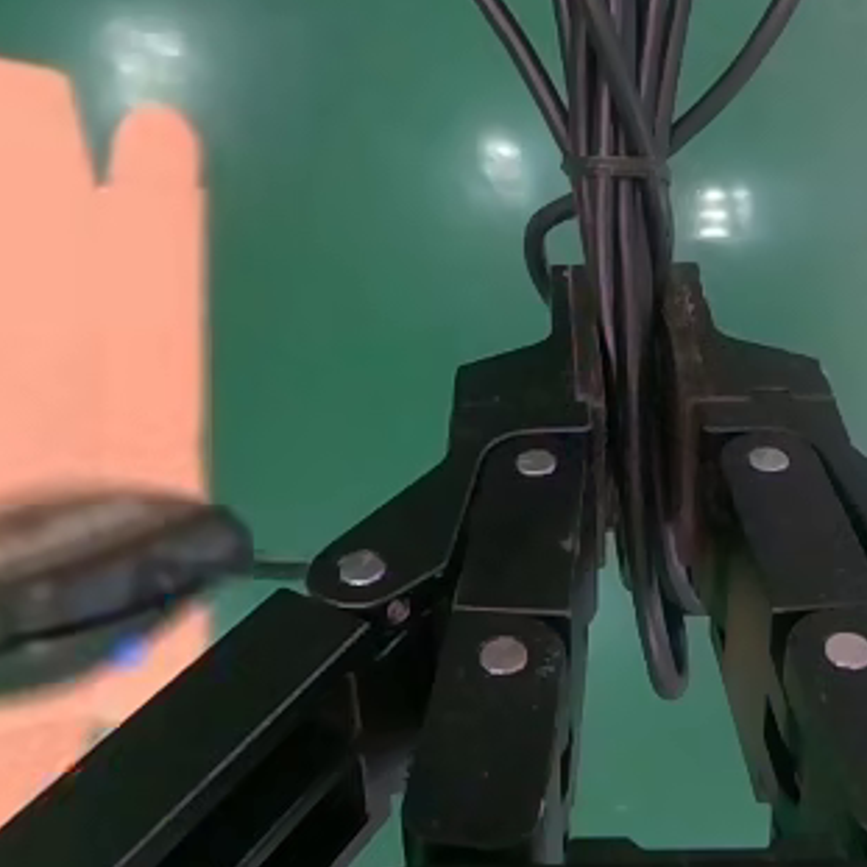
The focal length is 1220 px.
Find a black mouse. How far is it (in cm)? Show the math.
Pixel: (48, 589)
Edges: (66, 492), (99, 667)
Span in pixels = sqrt((99 - 66)^2 + (667 - 492)^2) = 178 px
Physical span: about 8.1 cm
Distance from the camera = focal length * physical span / span in pixels = 1220 * 8.1 / 178 = 55.5 cm
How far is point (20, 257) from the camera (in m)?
0.542
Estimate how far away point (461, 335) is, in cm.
78.3
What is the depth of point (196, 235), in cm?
62.5
